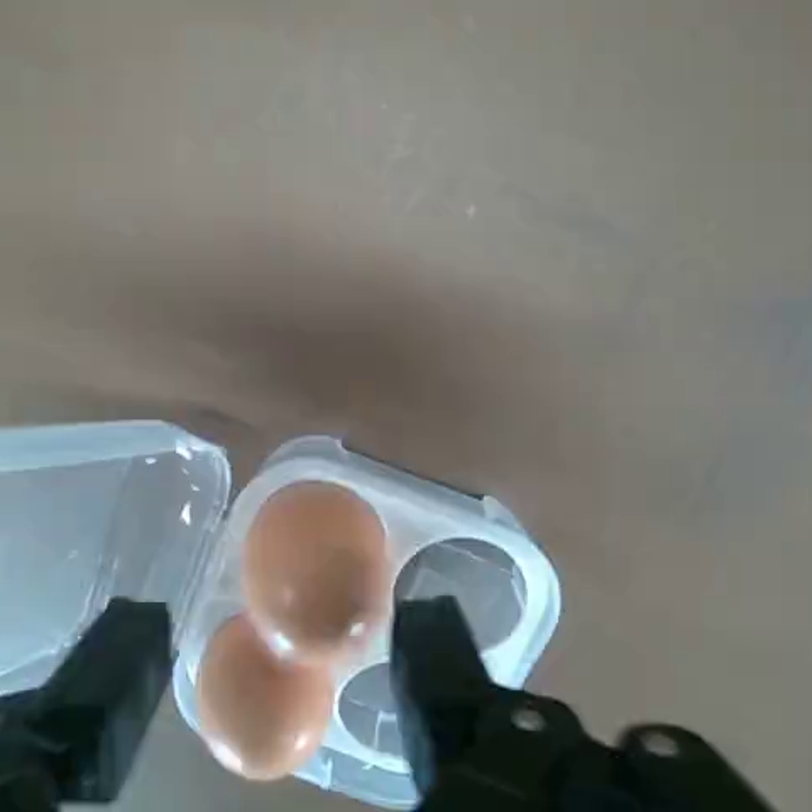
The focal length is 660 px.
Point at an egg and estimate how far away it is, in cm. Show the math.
Position in the image: (263, 702)
Opposite edges: (200, 669), (317, 744)
Span in pixels = sqrt((317 - 200)^2 + (744 - 669)^2) = 139 px
True span ≈ 4.1 cm
Distance = focal length * true span / span in pixels = 660 * 4.1 / 139 = 19.5 cm
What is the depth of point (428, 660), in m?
0.111
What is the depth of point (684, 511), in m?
0.221
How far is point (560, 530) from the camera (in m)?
0.224
